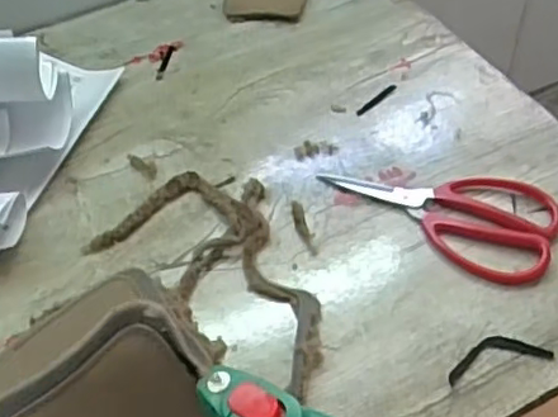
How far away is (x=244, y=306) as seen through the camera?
557mm

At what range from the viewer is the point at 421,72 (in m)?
0.738

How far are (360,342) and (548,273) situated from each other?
0.155 m

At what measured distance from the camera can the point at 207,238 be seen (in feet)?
1.998

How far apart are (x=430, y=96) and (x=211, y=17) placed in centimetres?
26.7

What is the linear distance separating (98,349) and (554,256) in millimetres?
391

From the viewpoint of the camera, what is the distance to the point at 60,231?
24.22 inches

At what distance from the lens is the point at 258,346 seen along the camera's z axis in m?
0.532

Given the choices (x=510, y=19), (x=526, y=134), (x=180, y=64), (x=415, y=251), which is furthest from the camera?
(x=510, y=19)

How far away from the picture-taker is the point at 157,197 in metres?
0.632

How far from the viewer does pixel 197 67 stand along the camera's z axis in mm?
759

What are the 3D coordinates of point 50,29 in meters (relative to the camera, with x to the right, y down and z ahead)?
(-0.261, -0.204, 0.824)

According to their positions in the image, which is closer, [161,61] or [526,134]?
[526,134]

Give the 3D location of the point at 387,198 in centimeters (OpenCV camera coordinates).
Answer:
(9.1, -0.9, 62.5)

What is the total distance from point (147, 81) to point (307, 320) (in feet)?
1.107

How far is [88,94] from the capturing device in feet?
2.401

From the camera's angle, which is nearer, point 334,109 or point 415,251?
point 415,251

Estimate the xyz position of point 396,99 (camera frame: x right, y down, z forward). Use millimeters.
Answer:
(113, -105, 715)

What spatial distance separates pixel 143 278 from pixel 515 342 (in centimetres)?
26.4

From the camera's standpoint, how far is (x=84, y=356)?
31.4 cm

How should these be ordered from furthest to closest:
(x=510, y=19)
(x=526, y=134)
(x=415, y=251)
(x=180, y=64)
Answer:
(x=510, y=19) > (x=180, y=64) > (x=526, y=134) > (x=415, y=251)

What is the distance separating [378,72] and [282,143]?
0.449ft

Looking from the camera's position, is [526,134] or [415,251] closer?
[415,251]
